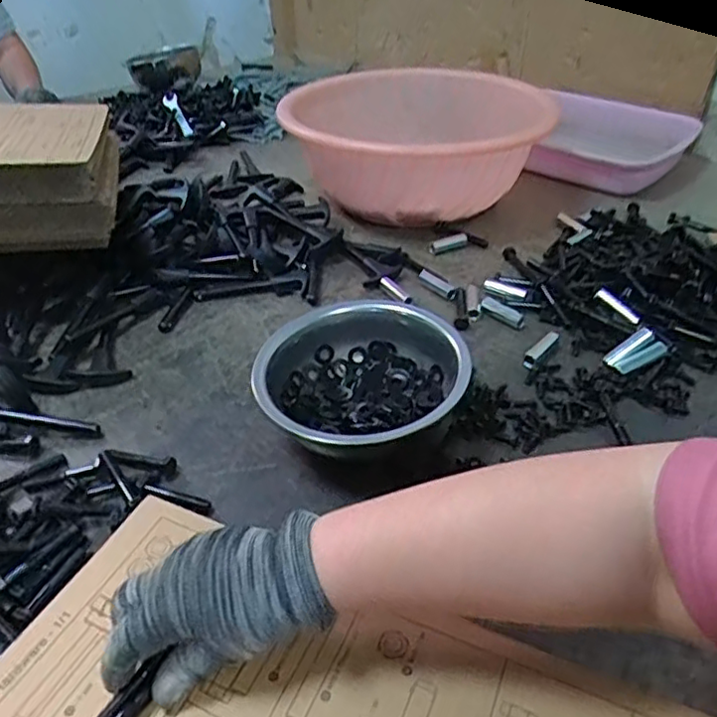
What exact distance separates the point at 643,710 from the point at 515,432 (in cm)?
24.0

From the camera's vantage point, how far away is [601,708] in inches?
13.40

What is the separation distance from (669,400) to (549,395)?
0.357ft

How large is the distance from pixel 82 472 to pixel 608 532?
40.5cm

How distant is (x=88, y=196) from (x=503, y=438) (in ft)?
1.588

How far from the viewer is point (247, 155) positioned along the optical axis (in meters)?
1.124

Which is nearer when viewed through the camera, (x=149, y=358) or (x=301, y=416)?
(x=301, y=416)

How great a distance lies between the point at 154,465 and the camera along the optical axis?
0.520 meters

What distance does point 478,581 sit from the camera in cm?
30.6

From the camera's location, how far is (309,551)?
334mm

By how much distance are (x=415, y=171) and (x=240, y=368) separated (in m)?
0.320

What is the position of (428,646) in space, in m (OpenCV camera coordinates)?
(0.041, 0.168, 0.370)

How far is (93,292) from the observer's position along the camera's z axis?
0.714 meters

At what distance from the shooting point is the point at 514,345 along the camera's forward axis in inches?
25.76

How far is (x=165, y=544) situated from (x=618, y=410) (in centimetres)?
39.4

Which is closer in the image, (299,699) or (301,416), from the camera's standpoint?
(299,699)

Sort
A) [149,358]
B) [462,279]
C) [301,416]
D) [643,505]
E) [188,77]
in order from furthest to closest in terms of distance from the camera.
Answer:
[188,77] > [462,279] > [149,358] > [301,416] > [643,505]

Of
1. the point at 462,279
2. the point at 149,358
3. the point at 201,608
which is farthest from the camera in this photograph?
the point at 462,279

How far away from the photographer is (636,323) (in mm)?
654

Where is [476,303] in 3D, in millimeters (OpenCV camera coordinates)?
(130, -61, 703)

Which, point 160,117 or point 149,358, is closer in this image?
point 149,358

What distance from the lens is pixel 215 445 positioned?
54.9cm

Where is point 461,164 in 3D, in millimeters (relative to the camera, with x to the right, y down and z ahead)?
(121, -228, 746)
